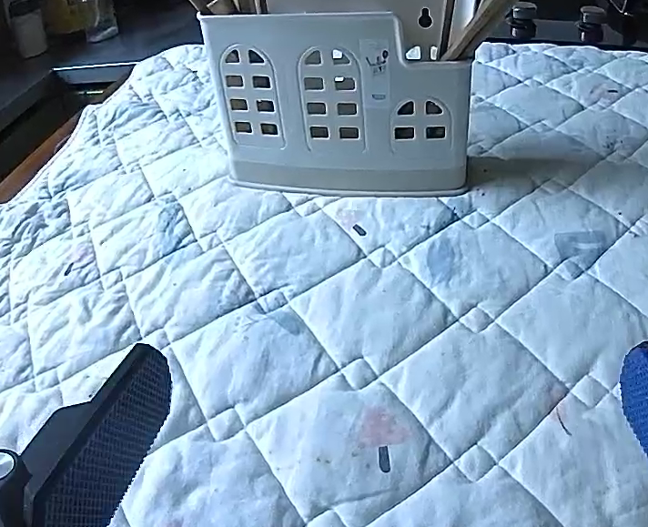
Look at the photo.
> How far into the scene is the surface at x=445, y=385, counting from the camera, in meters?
Roughly 0.285 meters.
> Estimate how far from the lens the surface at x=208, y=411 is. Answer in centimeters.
Roughly 29.1 centimeters.
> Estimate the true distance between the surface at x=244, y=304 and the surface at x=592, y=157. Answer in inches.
Roughly 12.1 inches.
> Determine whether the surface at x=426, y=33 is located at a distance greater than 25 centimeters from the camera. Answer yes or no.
Yes.
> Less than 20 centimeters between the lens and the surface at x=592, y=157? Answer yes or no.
No.
